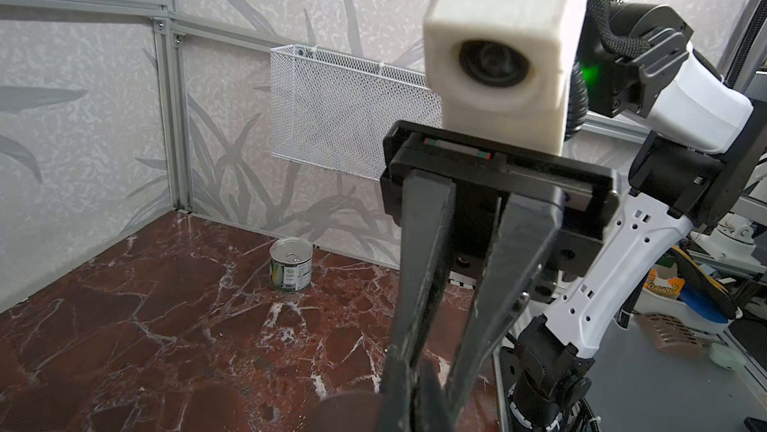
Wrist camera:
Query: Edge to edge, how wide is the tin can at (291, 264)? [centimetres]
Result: 6.8 centimetres
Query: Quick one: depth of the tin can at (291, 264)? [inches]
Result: 22.8 inches
